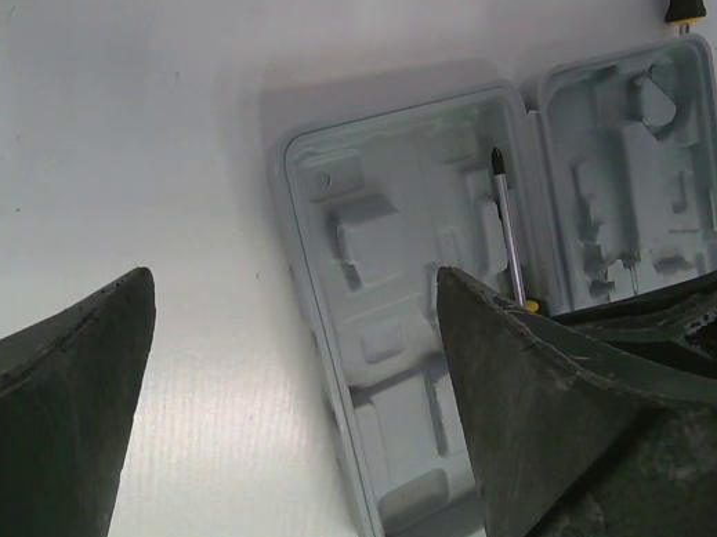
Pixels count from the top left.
> Say how far the tool tip is from the case located at (612, 149). (in inches) Number only.
8.3
